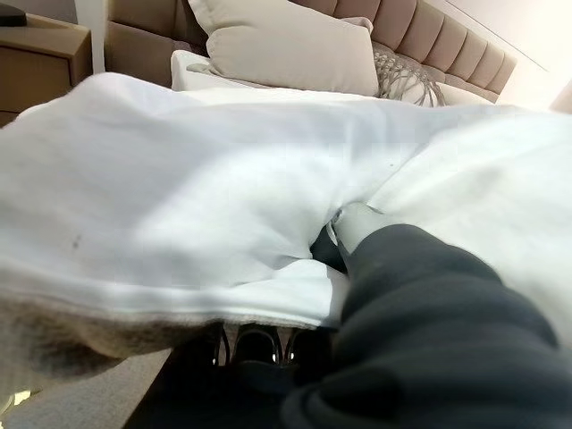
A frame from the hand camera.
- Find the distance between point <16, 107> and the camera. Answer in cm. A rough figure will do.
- About 69 cm
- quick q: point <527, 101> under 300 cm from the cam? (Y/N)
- Y
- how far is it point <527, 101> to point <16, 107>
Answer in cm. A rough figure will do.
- About 281 cm
